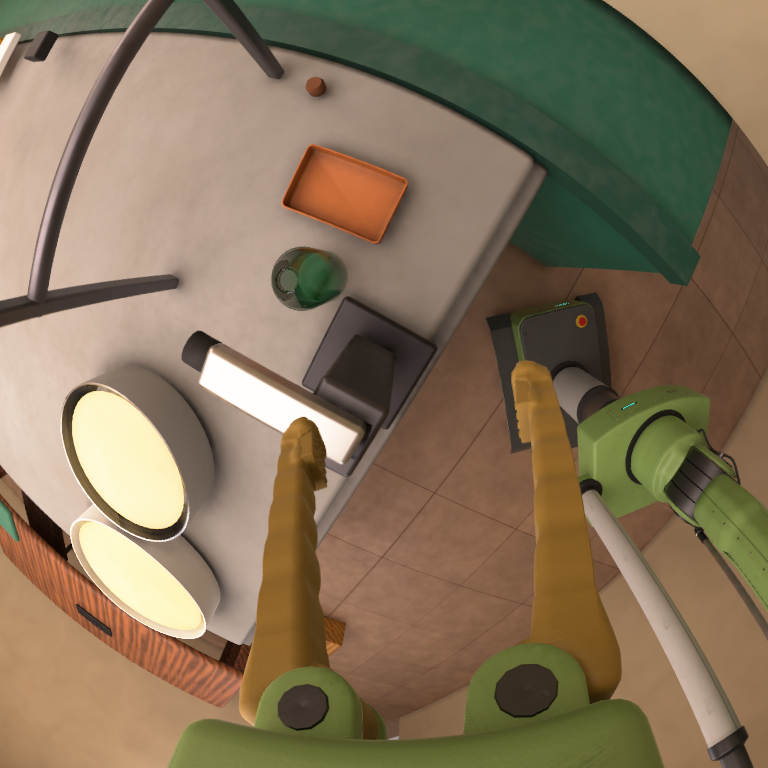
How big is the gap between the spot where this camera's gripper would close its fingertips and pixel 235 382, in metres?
0.224

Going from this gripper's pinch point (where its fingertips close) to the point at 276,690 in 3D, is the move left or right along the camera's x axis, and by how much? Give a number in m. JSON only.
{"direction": "left", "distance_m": 0.034}

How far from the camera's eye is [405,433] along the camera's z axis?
5.245ft

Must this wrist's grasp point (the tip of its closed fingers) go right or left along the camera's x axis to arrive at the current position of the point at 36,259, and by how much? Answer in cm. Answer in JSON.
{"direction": "left", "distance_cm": 41.6}

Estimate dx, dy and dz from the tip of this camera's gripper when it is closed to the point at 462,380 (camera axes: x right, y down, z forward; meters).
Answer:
(0.325, -0.029, 1.331)

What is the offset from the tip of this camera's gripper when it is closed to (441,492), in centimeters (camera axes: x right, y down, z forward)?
(27.2, 52.9, 152.0)

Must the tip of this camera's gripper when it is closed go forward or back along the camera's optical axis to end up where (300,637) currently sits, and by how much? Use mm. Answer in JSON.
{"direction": "back", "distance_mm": 115}

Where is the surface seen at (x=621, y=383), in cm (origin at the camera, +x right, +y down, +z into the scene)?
(116.0, -0.2, 145.4)

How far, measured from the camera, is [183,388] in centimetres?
66.2

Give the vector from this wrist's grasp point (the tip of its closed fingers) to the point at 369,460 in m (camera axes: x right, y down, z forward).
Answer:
(-0.045, 0.142, 0.535)

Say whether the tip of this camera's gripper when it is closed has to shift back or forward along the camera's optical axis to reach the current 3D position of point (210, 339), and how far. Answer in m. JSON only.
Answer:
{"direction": "forward", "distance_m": 0.169}

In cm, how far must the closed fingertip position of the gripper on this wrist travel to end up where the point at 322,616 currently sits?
11.2

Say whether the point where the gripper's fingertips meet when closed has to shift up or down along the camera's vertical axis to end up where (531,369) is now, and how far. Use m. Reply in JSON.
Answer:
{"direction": "up", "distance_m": 0.020}

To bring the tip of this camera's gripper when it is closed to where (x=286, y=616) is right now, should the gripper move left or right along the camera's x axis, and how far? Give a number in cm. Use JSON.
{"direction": "left", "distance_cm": 3.7}

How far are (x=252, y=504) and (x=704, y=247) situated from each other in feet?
7.341

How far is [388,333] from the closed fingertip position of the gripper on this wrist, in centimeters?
41.7

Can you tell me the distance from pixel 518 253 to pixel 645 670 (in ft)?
8.112

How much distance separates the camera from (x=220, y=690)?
1380 millimetres

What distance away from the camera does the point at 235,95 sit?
46.8cm

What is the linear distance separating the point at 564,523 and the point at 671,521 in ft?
8.692
